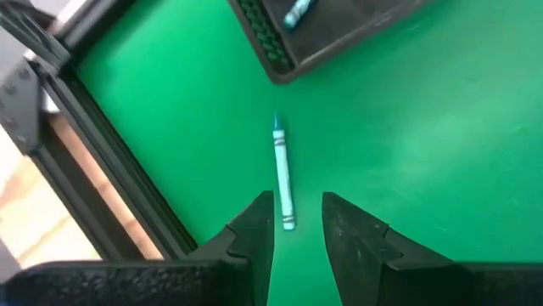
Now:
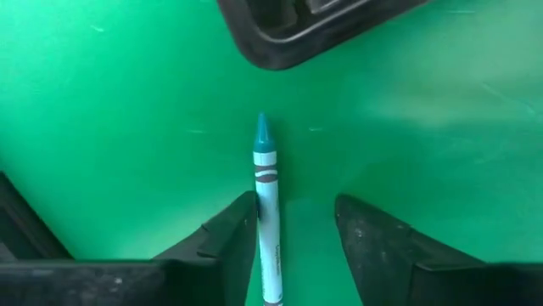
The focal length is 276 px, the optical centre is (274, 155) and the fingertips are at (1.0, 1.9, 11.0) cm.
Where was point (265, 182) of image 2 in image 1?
[279, 145]
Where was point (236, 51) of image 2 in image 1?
[262, 74]
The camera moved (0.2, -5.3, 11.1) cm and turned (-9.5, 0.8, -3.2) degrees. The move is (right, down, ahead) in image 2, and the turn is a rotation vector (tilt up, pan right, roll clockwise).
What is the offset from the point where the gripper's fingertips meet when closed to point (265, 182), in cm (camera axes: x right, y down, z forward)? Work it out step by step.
Match in image 1: (279, 145)
Lens distortion: small
With the camera's turn undone = (279, 145) rotated by (9.5, -0.8, 3.2) degrees = (277, 99)
Disparity in y = 99 - 182 = -83 px
Pixels from centre = 99 - 155 = -56 px
Depth = (focal length · move down - pixels from centre · move ahead) / disparity = (276 · (-5.3) - (-56) · 11.1) / (-83) = (-1462.8 - (-621.6)) / (-83) = -841.2 / (-83) = 10.1 cm
Right of the camera = (x - centre x) · depth / focal length = (265 - 274) · 10.1 / 276 = -0.3 cm
Down from the camera = (y - centre y) · depth / focal length = (182 - 155) · 10.1 / 276 = 1.0 cm
From the fingertips = (right, down, depth) - fingertips = (-0.3, 1.0, 10.1) - (1.0, 1.9, 11.0) = (-1.3, -0.9, -0.9) cm
Is that point where the fingertips would close? maybe
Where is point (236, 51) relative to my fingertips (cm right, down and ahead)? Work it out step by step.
Match in image 1: (262, 74)
Lens distortion: too large to triangulate
Depth by eye ≈ 9.3 cm
Right of the camera = (x - centre x) · depth / focal length = (236 - 274) · 9.3 / 276 = -1.3 cm
Down from the camera = (y - centre y) · depth / focal length = (51 - 155) · 9.3 / 276 = -3.5 cm
From the fingertips = (right, down, depth) - fingertips = (-1.3, -3.5, 9.3) - (1.0, 1.9, 11.0) = (-2.3, -5.4, -1.7) cm
Is that point where the fingertips would close? no
